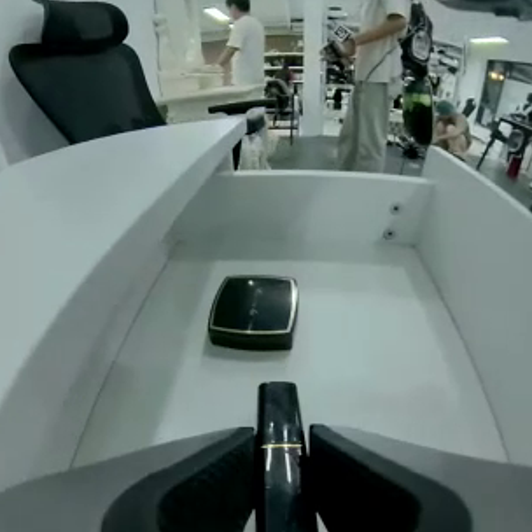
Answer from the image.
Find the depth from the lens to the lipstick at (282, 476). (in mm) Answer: The camera is 99 mm from the lipstick at (282, 476).
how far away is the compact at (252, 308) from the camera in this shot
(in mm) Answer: It's roughly 196 mm from the lens.
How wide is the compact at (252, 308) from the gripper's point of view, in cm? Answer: Looks like 6.5 cm.
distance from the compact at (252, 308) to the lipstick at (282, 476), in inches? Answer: About 4.8 in apart.
